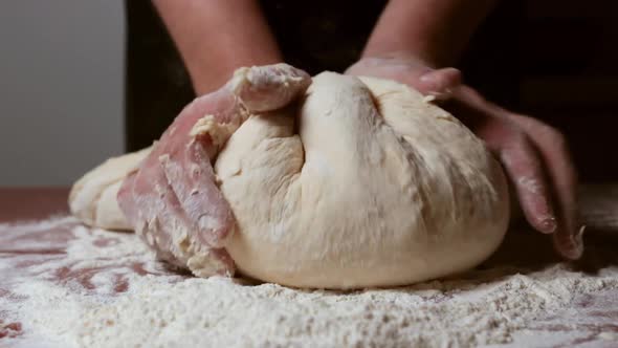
[request] Tell me the distance from the viewpoint to the point at (100, 191). I need it in m. Tell me briefly.
[reply] Close to 1.126 m.
[request] Tell me the distance from the viewpoint to the point at (377, 282). I need it in m. Tell me briefly.
[reply] Close to 0.817 m.
[request] Tell me the distance from the viewpoint to the dough @ (360, 189). I need it in m. Tell me briefly.
[reply] Close to 0.809 m.
[request] Tell me the distance from the viewpoint to the point at (370, 133). I need it in m. Tell me briefly.
[reply] Close to 0.839 m.
[request] Tell me the distance from the viewpoint to the point at (194, 50). I need it in m. Tell me briefly.
[reply] Close to 1.036 m.
[request] Quick check: how far is the point at (377, 282) from the dough @ (360, 189) in m? Answer in a sentence.
[reply] That's roughly 0.073 m.
